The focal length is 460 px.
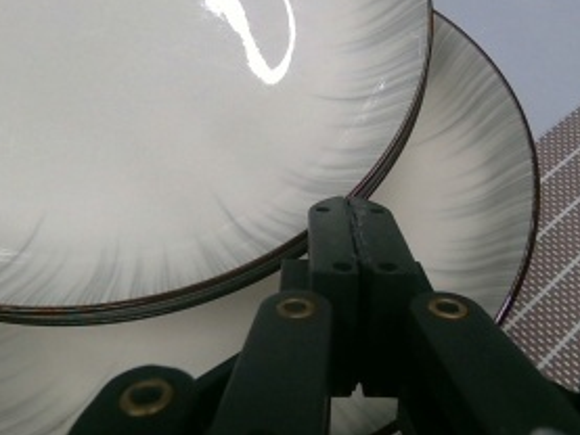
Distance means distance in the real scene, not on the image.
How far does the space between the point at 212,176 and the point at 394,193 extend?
6.3 centimetres

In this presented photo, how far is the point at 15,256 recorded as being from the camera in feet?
0.459

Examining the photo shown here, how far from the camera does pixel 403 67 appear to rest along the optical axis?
0.527 ft

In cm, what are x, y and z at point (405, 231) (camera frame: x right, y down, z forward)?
(3.5, 0.4, 13.7)

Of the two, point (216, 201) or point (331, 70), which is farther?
point (331, 70)

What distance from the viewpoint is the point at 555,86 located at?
0.176m

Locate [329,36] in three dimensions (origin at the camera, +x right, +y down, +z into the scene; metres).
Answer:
(0.016, -0.071, 0.180)

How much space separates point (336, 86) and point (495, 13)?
0.303ft

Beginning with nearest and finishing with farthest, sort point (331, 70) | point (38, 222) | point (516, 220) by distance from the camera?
point (516, 220) → point (38, 222) → point (331, 70)

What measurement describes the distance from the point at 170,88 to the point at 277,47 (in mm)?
45

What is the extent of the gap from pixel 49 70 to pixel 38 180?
0.050 metres

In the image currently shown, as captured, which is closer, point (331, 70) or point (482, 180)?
point (482, 180)

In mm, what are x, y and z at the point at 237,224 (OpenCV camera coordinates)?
(-16, 2, 146)

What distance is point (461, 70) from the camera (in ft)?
0.527

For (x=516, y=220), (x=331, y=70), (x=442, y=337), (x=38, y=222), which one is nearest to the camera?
(x=442, y=337)

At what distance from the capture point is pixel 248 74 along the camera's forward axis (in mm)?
179

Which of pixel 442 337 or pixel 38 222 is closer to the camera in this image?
pixel 442 337

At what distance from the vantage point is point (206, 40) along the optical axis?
0.187 m

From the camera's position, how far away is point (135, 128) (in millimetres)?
171

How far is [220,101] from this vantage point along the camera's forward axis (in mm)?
175

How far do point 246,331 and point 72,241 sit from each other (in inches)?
2.64

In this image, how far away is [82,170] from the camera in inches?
6.47

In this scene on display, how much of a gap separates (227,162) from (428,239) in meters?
0.075
